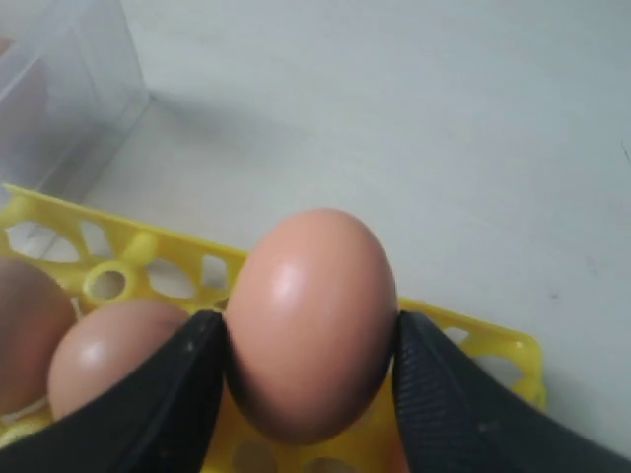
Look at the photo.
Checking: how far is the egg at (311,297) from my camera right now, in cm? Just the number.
10.3
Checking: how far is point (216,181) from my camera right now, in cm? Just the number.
22.5
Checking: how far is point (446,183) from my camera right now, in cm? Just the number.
24.2
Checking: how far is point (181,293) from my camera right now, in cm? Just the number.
19.8
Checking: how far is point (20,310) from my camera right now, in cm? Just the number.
12.5
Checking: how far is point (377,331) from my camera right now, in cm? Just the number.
10.6
